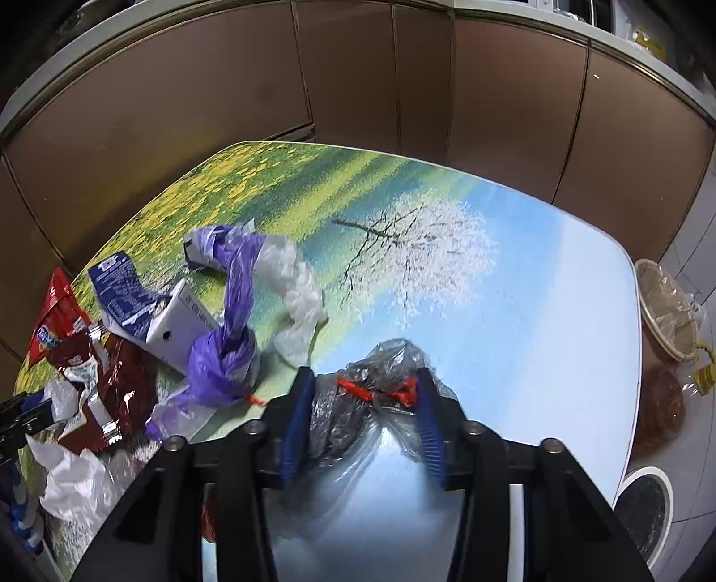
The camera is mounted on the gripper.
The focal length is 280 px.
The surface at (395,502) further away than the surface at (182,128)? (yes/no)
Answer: No
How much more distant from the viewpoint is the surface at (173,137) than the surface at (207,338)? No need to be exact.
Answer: 8 in
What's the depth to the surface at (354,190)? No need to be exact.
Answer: 9 in
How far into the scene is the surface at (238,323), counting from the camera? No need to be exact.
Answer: 4 in
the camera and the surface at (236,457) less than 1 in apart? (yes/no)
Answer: No
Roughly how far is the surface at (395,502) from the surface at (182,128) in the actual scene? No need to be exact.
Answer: 21 in
